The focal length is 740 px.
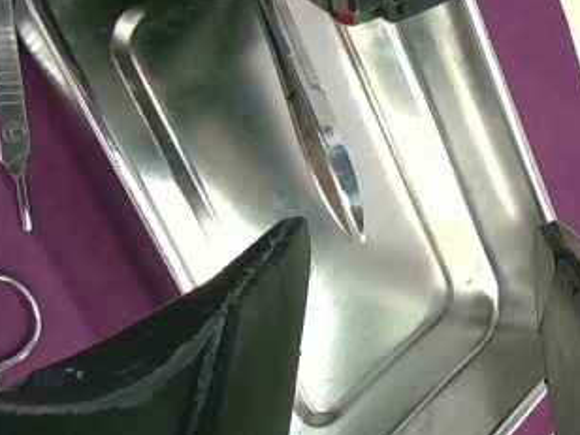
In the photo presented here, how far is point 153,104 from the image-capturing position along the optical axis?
10.29 inches

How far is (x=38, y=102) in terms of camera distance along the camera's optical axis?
0.242 metres

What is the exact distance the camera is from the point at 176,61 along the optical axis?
10.45 inches

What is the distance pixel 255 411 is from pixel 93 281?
156 mm

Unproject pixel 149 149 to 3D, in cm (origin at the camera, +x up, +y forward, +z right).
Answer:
(2.4, 26.1, -4.7)

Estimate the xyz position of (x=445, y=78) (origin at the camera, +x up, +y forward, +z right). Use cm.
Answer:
(6.4, 32.7, 7.1)

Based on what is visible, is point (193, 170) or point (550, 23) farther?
point (550, 23)

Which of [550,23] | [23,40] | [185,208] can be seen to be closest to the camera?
[23,40]

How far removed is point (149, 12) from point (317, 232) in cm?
10.4

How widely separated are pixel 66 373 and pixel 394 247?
0.808ft

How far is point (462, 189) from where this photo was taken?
1.114 ft

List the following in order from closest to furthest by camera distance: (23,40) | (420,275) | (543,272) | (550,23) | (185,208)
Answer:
(543,272) < (23,40) < (185,208) < (420,275) < (550,23)

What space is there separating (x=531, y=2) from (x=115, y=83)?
225 mm

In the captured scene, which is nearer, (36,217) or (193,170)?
(36,217)

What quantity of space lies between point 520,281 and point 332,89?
0.136 m

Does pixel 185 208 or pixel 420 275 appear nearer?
pixel 185 208

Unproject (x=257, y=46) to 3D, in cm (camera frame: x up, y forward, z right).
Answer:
(6.6, 28.2, -1.2)

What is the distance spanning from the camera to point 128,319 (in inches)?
10.22

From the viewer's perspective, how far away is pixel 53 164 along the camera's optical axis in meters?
0.245

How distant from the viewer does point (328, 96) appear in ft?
0.981

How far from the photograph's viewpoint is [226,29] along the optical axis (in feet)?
0.903

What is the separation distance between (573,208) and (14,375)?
27.9cm

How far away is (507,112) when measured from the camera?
30.1 cm
